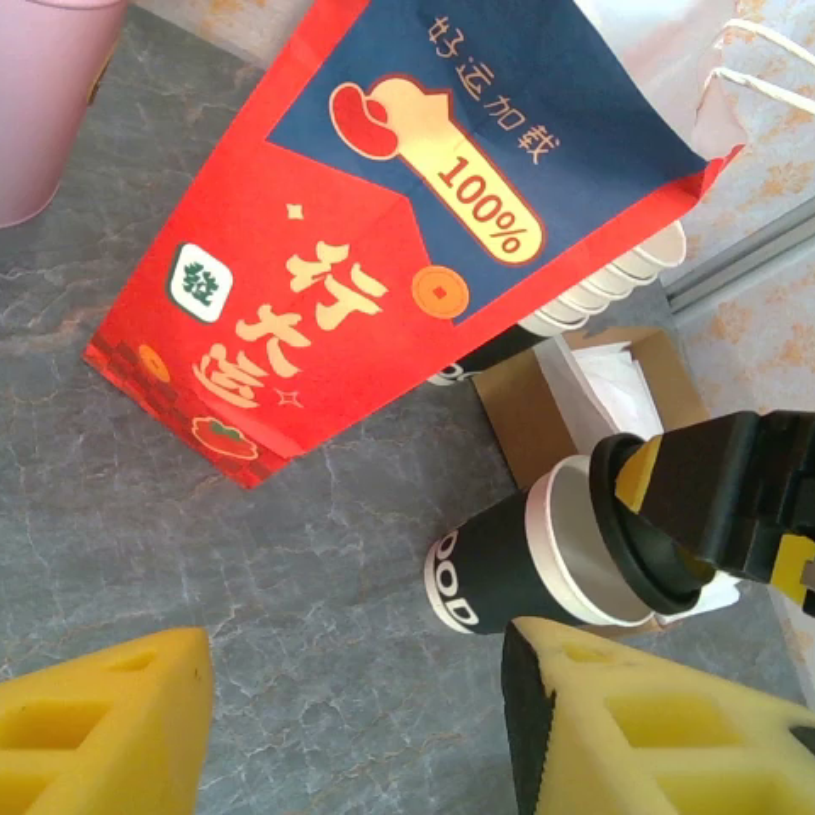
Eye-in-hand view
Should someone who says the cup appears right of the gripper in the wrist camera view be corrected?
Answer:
no
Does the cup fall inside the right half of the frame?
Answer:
yes
